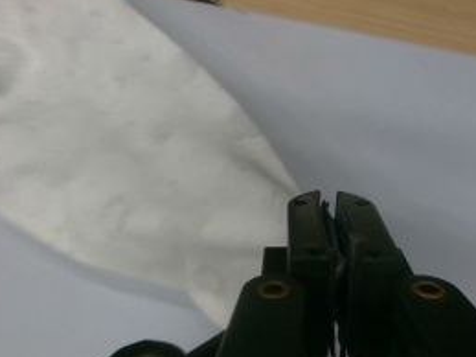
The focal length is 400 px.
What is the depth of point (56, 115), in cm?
18.9
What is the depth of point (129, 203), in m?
0.168
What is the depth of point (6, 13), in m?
0.214
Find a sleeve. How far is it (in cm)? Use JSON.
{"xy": [102, 161], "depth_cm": 17.7}
